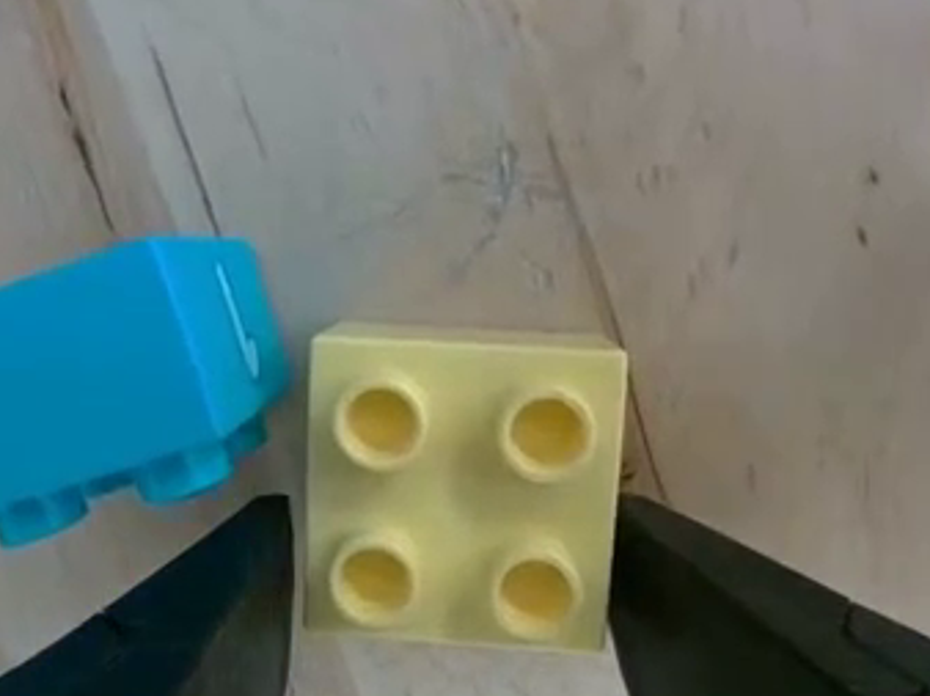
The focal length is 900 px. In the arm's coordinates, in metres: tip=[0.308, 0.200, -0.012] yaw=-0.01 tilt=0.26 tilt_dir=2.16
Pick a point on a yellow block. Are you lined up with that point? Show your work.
Yellow block: at (463, 485)
Going straight down, the gripper lands at: (471, 545)
Error right in the picture: about 0.001 m
Error up in the picture: about 0.013 m
Picture right, in the arm's axes = (cos(yaw), sin(yaw)) = (cos(-0.01), sin(-0.01)) = (1.000, -0.010)
Picture up, in the arm's axes = (-sin(yaw), cos(yaw)) = (0.010, 1.000)
Move = error right * picture right + error up * picture up = 0.001 * (1.000, -0.010) + 0.013 * (0.010, 1.000) = (0.001, 0.013) m
Goal = tip + move = (0.308, 0.200) + (0.001, 0.013) = (0.309, 0.213) m
Distance to move = sqrt(0.001^2 + 0.013^2) = 0.013 m
Lined up (within 0.02 m)? 0.013 < 0.02, so yes
